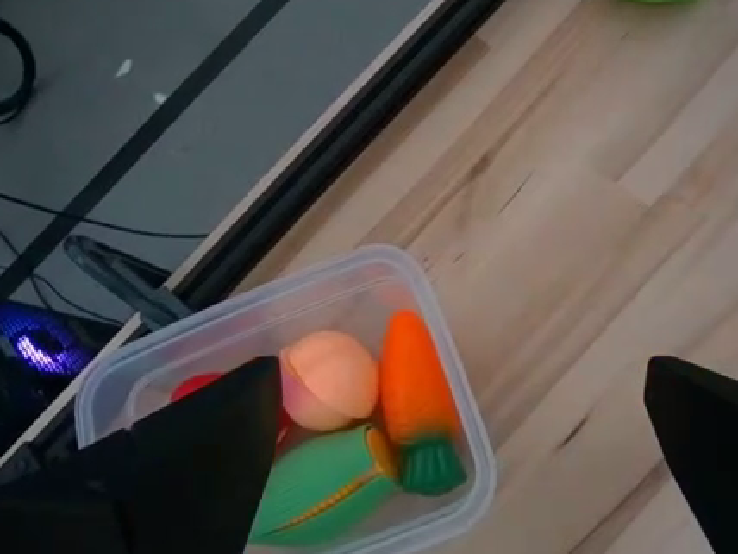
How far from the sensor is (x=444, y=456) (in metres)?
0.259

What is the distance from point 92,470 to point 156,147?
1.577m

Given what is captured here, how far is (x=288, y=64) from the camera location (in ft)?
4.781

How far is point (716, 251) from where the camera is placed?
0.903ft

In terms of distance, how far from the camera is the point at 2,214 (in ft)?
5.290

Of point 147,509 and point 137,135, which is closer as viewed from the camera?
point 147,509

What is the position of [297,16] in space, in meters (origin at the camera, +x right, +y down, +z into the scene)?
(-0.184, -0.682, 1.496)

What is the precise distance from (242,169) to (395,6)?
56.2 centimetres

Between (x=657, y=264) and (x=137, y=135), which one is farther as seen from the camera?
(x=137, y=135)

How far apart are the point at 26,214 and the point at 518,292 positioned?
5.372ft

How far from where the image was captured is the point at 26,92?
1.679 meters

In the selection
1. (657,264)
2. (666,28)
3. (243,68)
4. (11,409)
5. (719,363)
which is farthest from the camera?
(243,68)

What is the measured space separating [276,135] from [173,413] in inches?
54.69

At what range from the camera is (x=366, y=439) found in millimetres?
263

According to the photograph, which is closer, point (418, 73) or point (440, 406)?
point (440, 406)

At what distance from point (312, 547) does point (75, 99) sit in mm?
1691

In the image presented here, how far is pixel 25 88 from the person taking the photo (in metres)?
1.672

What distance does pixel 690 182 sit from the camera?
0.947 feet

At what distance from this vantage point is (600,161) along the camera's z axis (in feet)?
1.007

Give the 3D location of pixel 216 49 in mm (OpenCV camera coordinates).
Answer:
(-404, -608, 1543)

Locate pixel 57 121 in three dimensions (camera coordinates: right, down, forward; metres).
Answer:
(-0.865, -0.433, 1.640)

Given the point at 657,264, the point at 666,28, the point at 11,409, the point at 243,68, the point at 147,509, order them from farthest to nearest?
the point at 243,68
the point at 11,409
the point at 666,28
the point at 657,264
the point at 147,509

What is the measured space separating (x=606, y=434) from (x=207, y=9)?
65.20 inches
